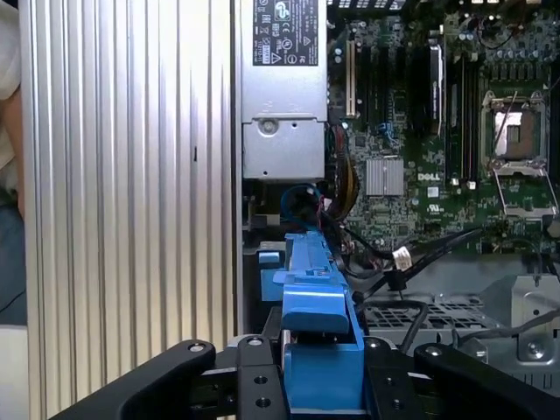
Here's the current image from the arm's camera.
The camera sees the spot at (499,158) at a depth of 403 mm.
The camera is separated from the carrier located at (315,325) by 109 mm.
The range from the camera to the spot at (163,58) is 427 mm.
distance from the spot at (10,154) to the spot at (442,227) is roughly 702 mm
